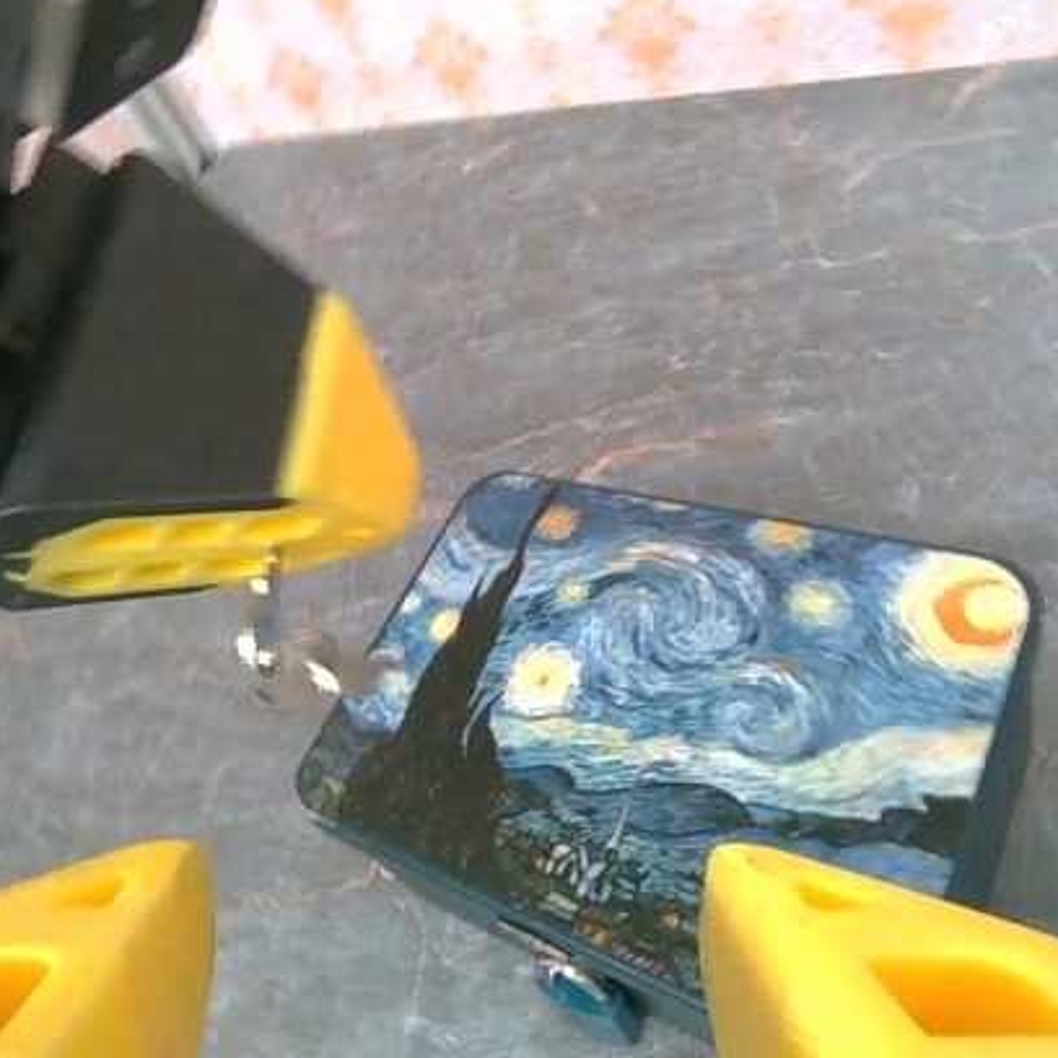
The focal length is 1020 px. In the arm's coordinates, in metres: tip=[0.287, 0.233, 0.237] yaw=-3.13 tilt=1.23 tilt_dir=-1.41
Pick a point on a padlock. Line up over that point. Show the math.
Padlock: at (589, 1004)
Going straight down, the gripper lands: below the image
Gap right in the image ≈ -0.045 m
Gap up in the image ≈ 0.051 m
Image right, in the arm's axes = (cos(yaw), sin(yaw)) = (cos(-3.13), sin(-3.13)) = (-1.000, -0.012)
Image up, in the arm's axes = (-sin(yaw), cos(yaw)) = (0.012, -1.000)
Move = gap right × image right + gap up × image up = -0.045 × (-1.000, -0.012) + 0.051 × (0.012, -1.000) = (0.046, -0.050) m
Target = tip + move = (0.287, 0.233) + (0.046, -0.050) = (0.333, 0.183) m
Length of the move = √(0.046² + (-0.050)²) = 0.068 m
Already lined up (within 0.02 m)? 0.068 ≥ 0.02, so no
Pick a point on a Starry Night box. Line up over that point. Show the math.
Starry Night box: at (732, 675)
Going straight down, the gripper lands: below the image
Gap right in the image ≈ 0.014 m
Gap up in the image ≈ 0.109 m
Image right, in the arm's axes = (cos(yaw), sin(yaw)) = (cos(-3.13), sin(-3.13)) = (-1.000, -0.012)
Image up, in the arm's axes = (-sin(yaw), cos(yaw)) = (0.012, -1.000)
Move = gap right × image right + gap up × image up = 0.014 × (-1.000, -0.012) + 0.109 × (0.012, -1.000) = (-0.013, -0.109) m
Target = tip + move = (0.287, 0.233) + (-0.013, -0.109) = (0.274, 0.124) m
Length of the move = √((-0.013)² + (-0.109)²) = 0.110 m
Already lined up (within 0.02 m)? 0.110 ≥ 0.02, so no
